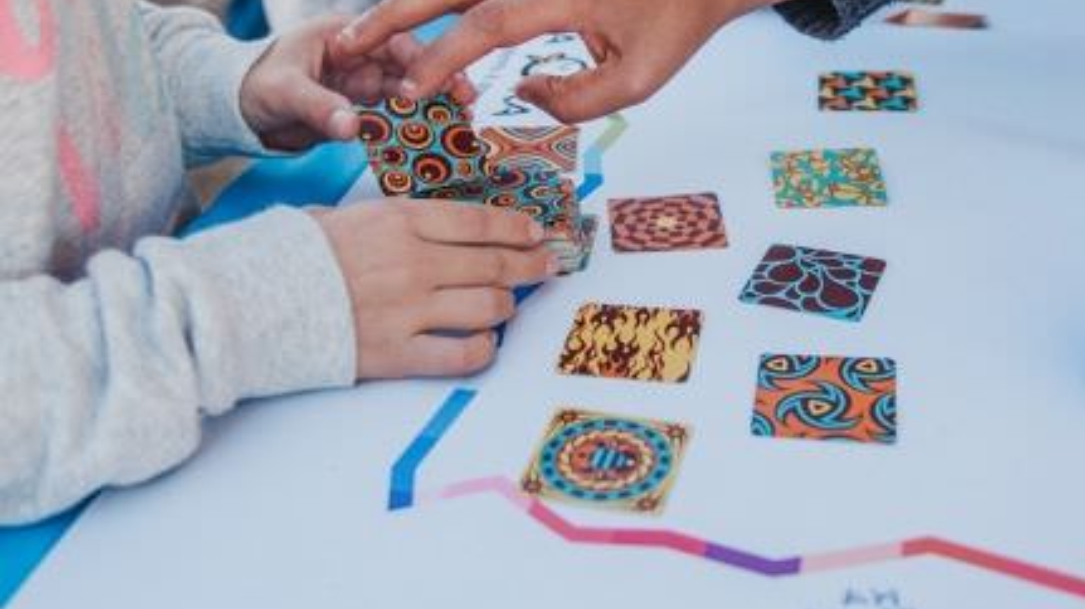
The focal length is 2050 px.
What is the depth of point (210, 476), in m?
0.809
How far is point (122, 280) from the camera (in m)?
0.813
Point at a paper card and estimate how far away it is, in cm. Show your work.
Location: (605, 461)
Edges: (529, 464), (683, 454)
Size in pixels = √((683 - 529)² + (464 - 454)²) = 154 px
True size ≈ 6.0 cm
Distance from the camera = focal length × true size / size in pixels = 2050 × 6.0 / 154 = 79.9 cm
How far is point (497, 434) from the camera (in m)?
0.816
